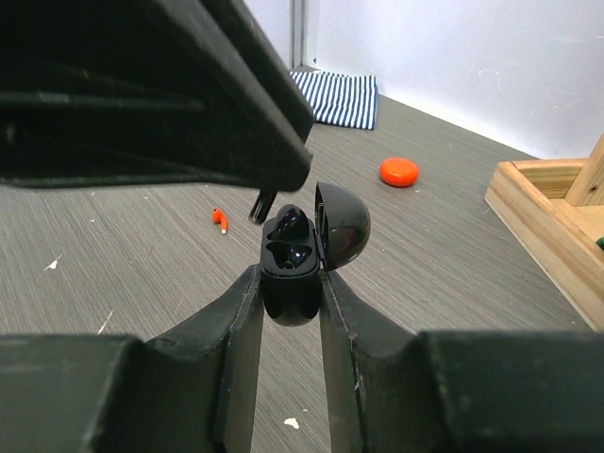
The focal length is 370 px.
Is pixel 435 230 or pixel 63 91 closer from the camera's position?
pixel 63 91

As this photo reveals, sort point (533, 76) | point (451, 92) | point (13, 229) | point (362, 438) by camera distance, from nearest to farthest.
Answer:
point (362, 438), point (13, 229), point (533, 76), point (451, 92)

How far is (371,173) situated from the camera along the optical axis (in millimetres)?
497

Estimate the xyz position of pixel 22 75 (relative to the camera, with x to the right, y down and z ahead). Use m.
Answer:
(-0.054, -0.031, 0.072)

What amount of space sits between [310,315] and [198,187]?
0.373 metres

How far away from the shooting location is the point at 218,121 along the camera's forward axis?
8.7 cm

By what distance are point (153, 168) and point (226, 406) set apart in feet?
0.194

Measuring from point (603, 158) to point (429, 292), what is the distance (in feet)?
0.838

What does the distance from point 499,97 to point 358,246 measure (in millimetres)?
582

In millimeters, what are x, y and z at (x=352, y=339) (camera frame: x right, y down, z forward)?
(11, 22, 76)

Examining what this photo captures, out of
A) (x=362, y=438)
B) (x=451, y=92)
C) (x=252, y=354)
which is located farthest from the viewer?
(x=451, y=92)

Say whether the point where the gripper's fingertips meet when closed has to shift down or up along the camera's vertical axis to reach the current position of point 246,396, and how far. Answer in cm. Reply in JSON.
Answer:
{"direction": "down", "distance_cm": 2.7}

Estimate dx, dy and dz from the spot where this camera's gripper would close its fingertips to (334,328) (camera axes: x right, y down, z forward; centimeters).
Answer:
(1.1, 0.5, -6.1)

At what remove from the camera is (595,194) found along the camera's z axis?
0.429 m

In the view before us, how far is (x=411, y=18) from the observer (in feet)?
2.077

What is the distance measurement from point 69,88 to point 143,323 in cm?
27.5

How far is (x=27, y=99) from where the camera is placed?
7.3 cm

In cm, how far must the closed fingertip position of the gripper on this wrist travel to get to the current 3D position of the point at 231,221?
27.9

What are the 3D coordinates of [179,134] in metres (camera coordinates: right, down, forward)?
(-0.028, -0.023, 0.088)

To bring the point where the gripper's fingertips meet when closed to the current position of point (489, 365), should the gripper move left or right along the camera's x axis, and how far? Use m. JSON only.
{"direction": "right", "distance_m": 0.019}

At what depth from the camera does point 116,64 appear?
74 millimetres

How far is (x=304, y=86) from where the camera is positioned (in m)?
0.671

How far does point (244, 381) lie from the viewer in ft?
0.309

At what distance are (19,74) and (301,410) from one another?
0.830ft

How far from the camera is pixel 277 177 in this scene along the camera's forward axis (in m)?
0.103

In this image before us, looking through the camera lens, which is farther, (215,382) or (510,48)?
(510,48)

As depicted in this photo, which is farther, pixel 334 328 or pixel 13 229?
pixel 13 229
